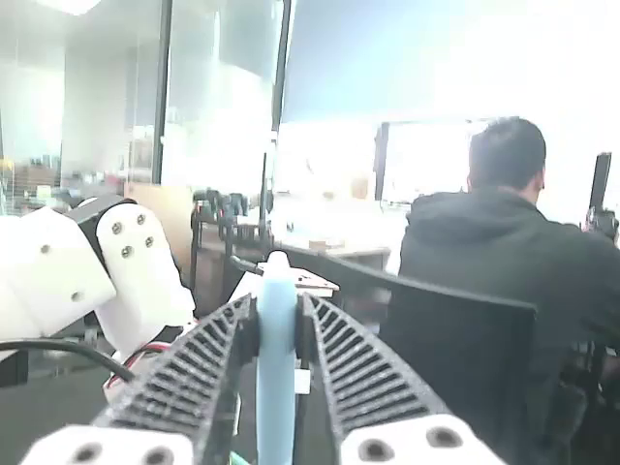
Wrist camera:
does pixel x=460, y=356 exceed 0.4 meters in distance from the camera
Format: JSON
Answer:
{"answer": true}
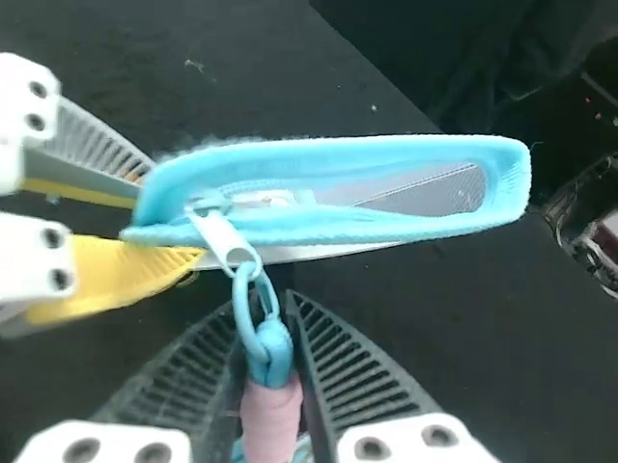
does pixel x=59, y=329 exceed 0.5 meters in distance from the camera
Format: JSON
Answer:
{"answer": false}
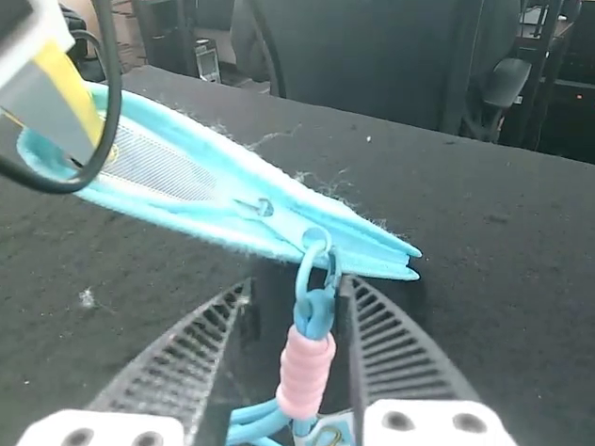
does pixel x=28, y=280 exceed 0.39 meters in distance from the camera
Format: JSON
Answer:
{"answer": false}
